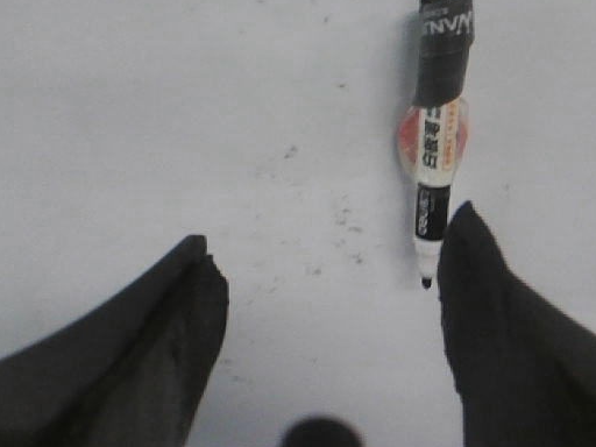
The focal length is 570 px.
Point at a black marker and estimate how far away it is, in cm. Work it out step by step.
Pixel: (438, 136)
Opposite edges: (399, 129), (465, 141)
Size in pixels = √((465 − 399)² + (141 − 129)²) = 67 px
Actual size ≈ 2.8 cm
Depth = focal length × actual size / size in pixels = 570 × 2.8 / 67 = 23.8 cm
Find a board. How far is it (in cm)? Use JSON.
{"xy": [134, 66], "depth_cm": 25.5}
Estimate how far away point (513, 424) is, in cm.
8.3
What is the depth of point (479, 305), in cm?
9.8
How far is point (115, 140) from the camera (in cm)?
26.8
